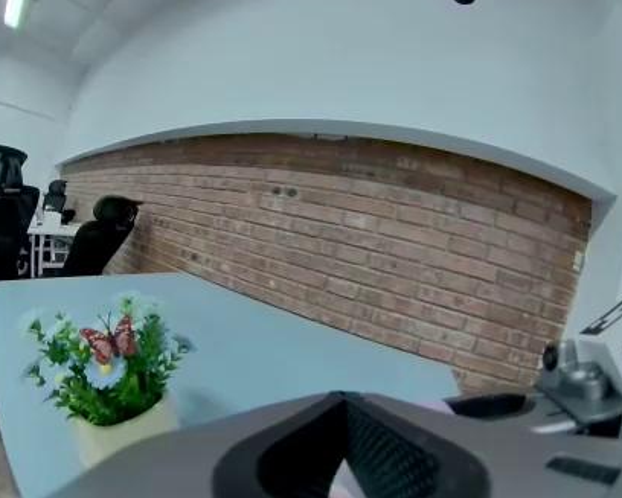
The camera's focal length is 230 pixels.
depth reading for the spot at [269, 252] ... 909 mm.
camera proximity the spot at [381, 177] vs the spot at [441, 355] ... The spot at [441, 355].
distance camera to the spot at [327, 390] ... 399 mm.
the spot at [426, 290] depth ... 661 mm.
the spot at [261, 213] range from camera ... 939 mm.
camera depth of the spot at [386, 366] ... 542 mm.
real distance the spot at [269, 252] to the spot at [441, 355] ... 730 mm.
